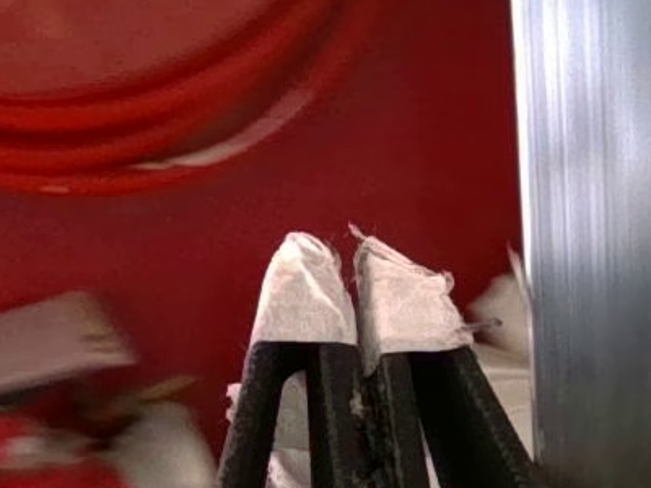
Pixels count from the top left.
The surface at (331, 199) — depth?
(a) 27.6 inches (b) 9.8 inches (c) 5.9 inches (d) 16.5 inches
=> a
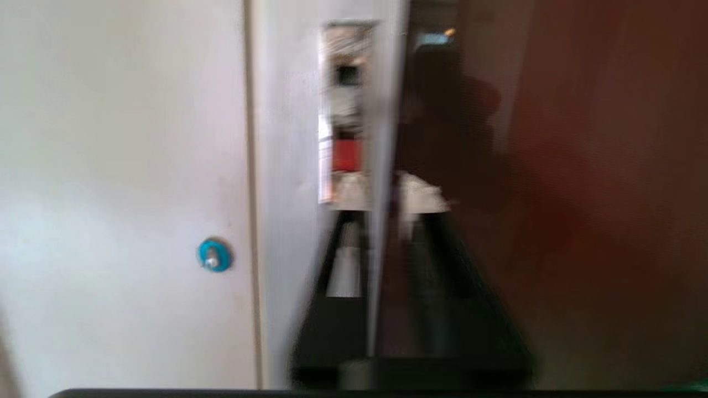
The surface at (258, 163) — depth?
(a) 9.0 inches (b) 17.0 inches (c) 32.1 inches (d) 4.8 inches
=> b
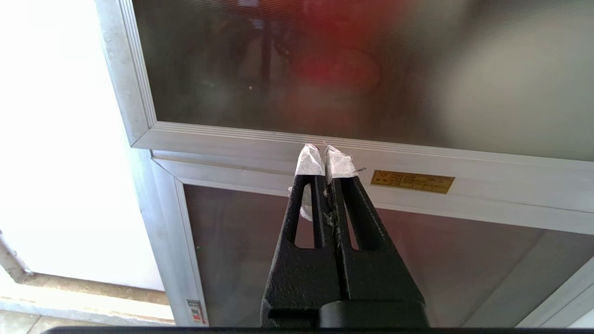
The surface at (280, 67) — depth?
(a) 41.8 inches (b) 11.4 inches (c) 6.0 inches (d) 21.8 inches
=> b
